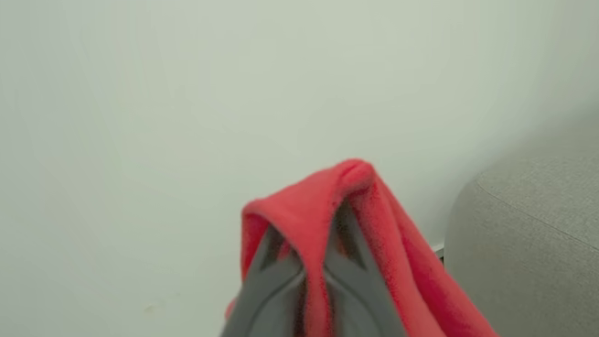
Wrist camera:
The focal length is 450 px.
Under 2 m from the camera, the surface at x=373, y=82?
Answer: Yes
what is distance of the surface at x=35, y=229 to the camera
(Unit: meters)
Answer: The surface at x=35, y=229 sits about 0.532 m away.
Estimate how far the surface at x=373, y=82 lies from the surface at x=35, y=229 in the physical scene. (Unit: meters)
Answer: The distance is about 0.497 m.
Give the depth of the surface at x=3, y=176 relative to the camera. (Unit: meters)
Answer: Approximately 0.496 m.
